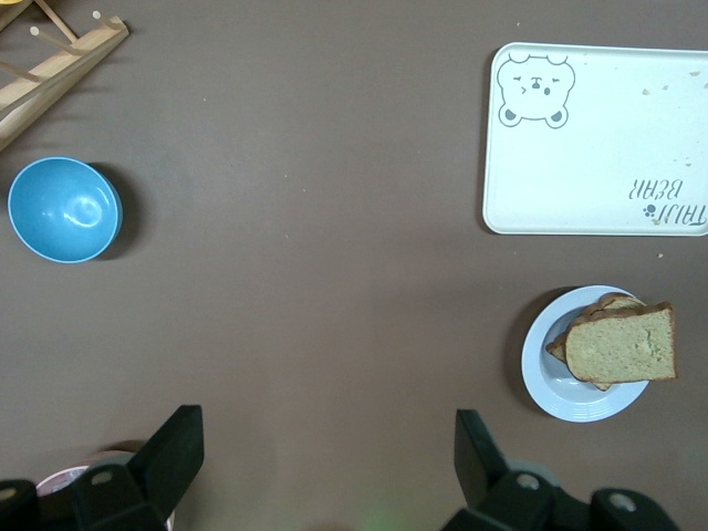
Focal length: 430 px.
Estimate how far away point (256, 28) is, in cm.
57.4
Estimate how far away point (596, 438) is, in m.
0.715
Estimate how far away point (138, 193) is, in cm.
59.6
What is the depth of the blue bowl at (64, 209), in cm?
56.3
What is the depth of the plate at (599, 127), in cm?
61.6
